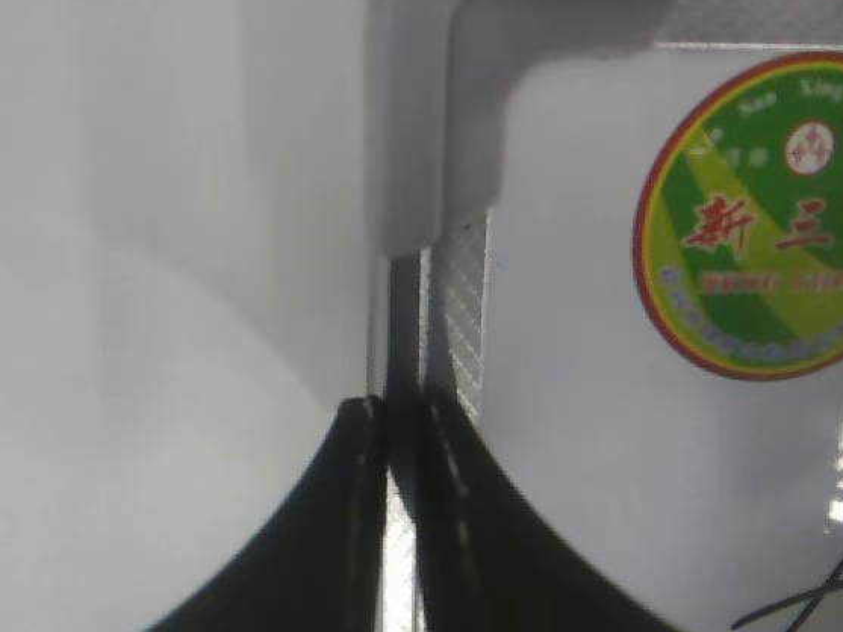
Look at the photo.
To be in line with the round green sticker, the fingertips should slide 5.7 centimetres right.
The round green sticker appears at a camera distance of 12.4 centimetres.
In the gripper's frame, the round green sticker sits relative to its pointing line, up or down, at 3.3 centimetres up.
